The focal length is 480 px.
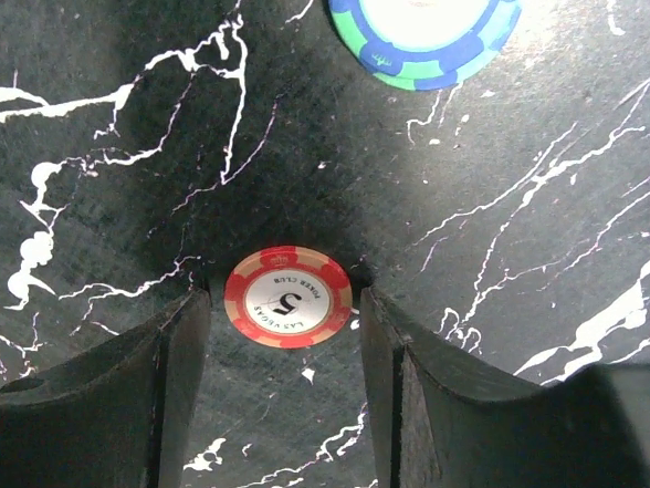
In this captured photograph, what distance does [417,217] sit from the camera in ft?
0.448

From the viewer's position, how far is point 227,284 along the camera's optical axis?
145mm

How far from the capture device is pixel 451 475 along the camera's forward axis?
0.203 ft

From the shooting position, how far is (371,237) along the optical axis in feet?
0.459

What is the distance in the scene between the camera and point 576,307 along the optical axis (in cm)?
16.0

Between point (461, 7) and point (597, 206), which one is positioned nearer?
point (461, 7)

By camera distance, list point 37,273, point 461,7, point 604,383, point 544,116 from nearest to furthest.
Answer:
point 604,383 → point 461,7 → point 544,116 → point 37,273

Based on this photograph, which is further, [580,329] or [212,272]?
[580,329]

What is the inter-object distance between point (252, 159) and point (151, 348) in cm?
5.4

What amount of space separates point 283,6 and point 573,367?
0.517 ft

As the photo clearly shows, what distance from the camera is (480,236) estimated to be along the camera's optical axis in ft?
0.464

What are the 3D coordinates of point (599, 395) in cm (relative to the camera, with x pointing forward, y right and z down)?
(3.6, 2.0, 1.1)

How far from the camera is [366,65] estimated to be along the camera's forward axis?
0.108m

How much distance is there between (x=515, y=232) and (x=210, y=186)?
0.088 meters

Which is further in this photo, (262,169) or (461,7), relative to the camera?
(262,169)

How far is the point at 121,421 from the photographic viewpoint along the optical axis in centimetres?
7.5

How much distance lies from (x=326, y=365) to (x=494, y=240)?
0.072 metres

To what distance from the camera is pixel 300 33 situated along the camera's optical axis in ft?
0.351

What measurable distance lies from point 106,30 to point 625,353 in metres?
0.192

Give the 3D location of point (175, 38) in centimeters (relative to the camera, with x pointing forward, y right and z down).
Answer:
(10.6, -3.4, -4.6)

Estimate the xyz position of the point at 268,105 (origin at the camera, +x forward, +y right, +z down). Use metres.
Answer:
(0.116, -0.014, -0.034)

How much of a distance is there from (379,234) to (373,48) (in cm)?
5.3

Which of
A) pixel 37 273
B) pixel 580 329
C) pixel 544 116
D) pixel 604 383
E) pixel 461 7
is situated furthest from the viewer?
pixel 580 329
